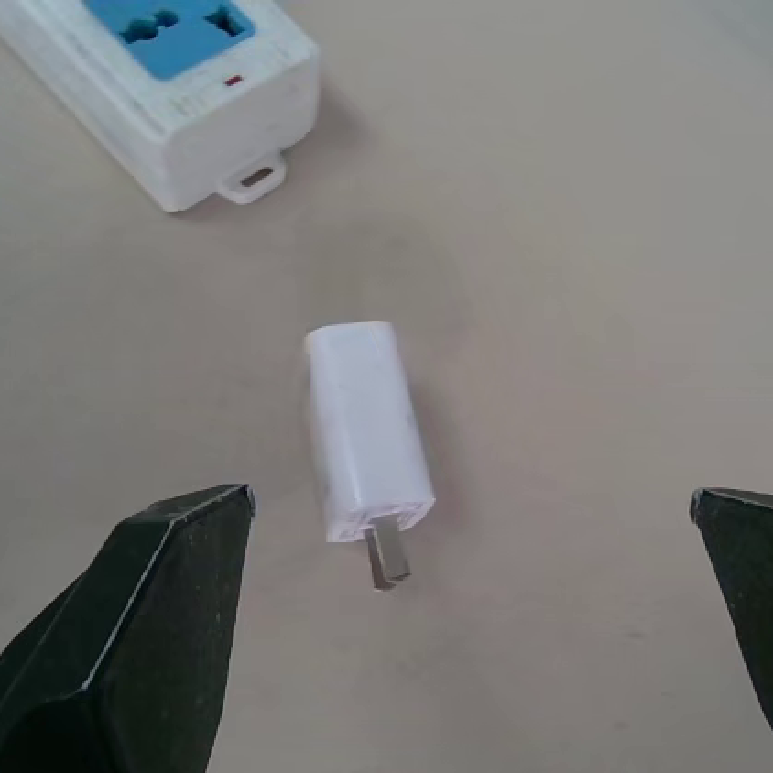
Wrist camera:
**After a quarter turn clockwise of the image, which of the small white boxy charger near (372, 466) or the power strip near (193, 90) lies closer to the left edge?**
the small white boxy charger

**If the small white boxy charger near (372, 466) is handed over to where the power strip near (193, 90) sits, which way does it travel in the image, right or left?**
left

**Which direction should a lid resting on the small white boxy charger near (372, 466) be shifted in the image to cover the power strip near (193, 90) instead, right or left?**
left

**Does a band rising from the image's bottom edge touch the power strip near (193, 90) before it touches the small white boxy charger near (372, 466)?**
no

